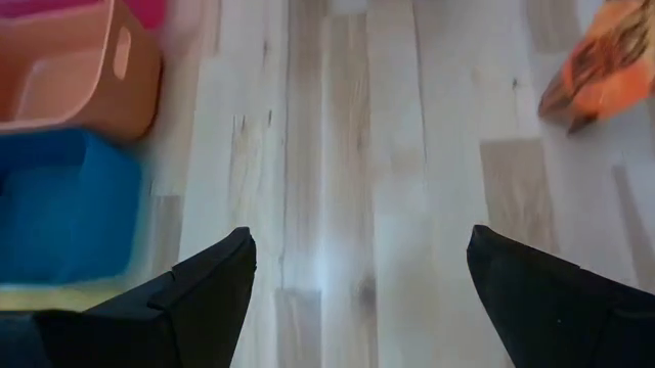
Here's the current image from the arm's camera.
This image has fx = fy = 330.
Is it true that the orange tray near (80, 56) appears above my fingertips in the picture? Yes.
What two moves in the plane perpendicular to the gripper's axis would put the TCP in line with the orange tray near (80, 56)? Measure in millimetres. It's 298 mm to the left and 68 mm up in the gripper's frame.
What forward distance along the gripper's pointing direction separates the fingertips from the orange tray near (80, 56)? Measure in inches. 12.1 in forward.
